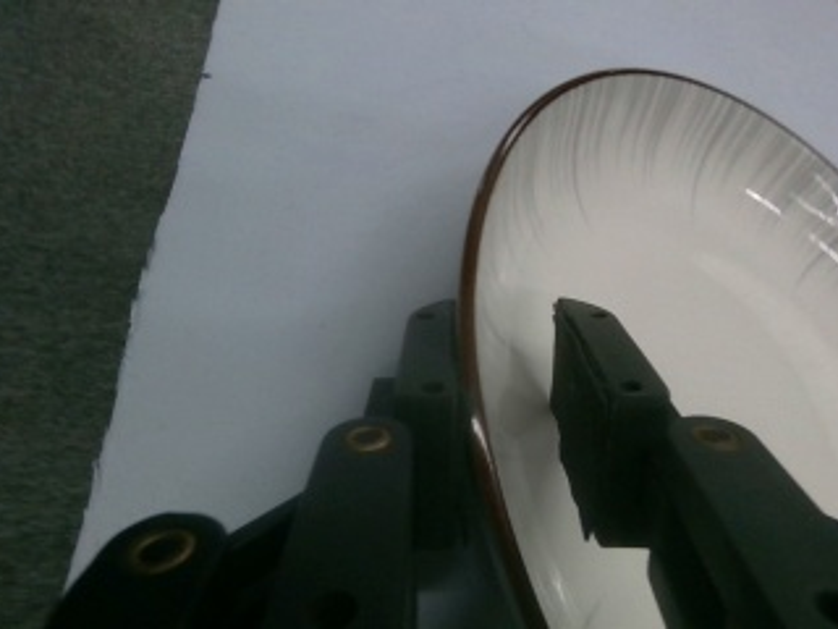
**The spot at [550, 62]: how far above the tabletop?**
0 millimetres

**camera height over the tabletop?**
101 millimetres

